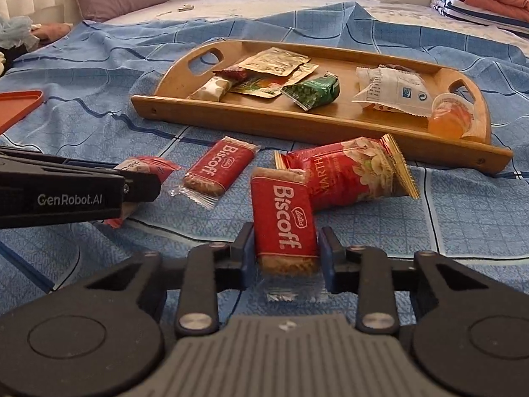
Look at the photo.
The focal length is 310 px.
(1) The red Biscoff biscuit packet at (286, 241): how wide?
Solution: About 2.6 cm across.
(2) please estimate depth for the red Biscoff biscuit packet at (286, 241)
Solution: Roughly 12.8 cm.
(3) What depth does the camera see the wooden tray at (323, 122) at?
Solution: 26.1 cm, roughly.
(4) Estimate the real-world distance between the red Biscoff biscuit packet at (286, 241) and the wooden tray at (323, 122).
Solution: Around 15.1 cm.
